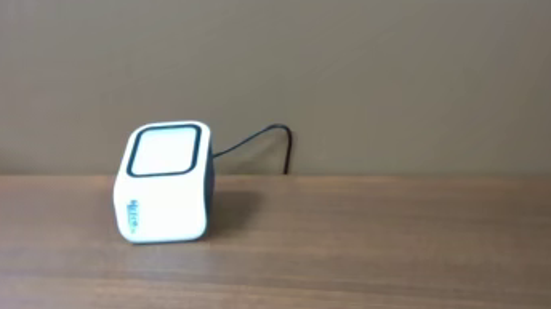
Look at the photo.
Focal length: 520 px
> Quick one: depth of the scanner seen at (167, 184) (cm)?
50.2 centimeters
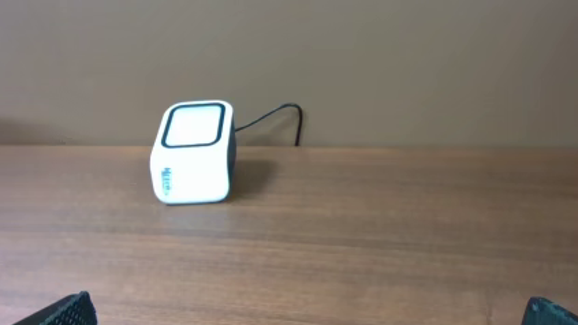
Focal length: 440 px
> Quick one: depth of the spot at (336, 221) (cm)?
46.3 centimeters
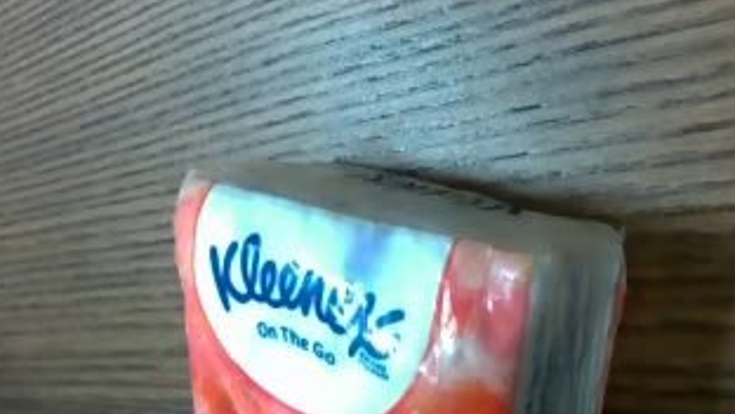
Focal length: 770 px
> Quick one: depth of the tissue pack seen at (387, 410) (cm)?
8.3 centimeters
